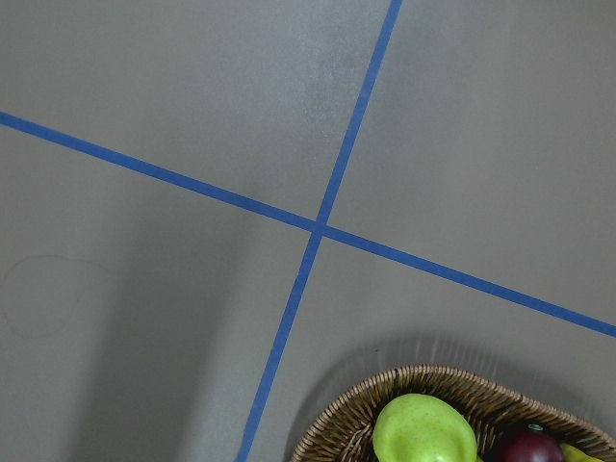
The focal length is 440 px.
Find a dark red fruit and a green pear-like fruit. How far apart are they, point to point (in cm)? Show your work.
Dark red fruit: at (526, 443), depth: about 34.0 cm
Green pear-like fruit: at (418, 427), depth: about 32.2 cm
Offset across the image: about 9.1 cm
Depth offset = 34.0 - 32.2 = 1.8 cm
Distance = sqrt(offset across the image^2 + depth offset^2) = sqrt(9.1^2 + 1.8^2) = 9.3 cm
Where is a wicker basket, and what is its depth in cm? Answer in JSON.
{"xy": [339, 437], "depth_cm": 35.9}
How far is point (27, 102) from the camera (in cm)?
37.5
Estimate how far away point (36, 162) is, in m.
0.371
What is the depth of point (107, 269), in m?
0.369
